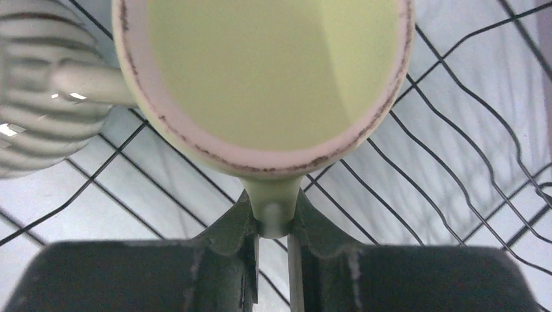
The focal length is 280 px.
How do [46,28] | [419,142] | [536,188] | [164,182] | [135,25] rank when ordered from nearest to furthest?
[135,25]
[46,28]
[164,182]
[419,142]
[536,188]

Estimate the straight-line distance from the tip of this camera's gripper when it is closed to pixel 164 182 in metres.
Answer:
0.110

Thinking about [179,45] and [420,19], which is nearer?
[179,45]

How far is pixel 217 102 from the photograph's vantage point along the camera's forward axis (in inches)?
2.88

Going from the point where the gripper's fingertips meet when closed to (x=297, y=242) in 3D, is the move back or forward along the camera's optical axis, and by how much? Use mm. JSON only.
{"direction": "back", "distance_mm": 71}

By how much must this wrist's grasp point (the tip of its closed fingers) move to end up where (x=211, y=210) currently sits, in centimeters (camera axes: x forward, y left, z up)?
(7.6, 5.2, -2.7)

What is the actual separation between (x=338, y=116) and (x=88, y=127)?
133 millimetres

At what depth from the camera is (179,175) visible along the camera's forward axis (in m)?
0.218

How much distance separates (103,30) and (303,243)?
0.687ft

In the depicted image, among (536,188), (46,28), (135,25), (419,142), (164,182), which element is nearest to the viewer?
(135,25)

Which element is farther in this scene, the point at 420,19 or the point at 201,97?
the point at 420,19

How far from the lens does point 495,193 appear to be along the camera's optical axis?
0.262 m

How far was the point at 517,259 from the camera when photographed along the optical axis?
0.910 ft

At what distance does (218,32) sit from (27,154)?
0.388ft

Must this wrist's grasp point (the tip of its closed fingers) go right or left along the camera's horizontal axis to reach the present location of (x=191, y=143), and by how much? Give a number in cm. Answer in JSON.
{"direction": "left", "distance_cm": 2.1}

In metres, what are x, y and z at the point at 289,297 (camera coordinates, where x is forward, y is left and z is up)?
(0.246, -0.010, -0.125)

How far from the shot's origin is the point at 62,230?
0.694ft

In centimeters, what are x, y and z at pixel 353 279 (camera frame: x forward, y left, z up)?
(3.6, -1.0, -1.6)

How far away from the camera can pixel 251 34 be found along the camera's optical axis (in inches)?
2.87

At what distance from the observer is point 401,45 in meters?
0.076

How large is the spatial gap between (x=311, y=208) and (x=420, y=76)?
0.618ft

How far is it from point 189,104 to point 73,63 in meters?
0.084

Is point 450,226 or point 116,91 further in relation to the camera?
point 450,226

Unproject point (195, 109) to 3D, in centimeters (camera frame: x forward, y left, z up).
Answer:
(7.3, 2.1, 1.2)

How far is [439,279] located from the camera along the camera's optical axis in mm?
32

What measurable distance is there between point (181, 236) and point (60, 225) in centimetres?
9.0

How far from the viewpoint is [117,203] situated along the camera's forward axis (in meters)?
0.214
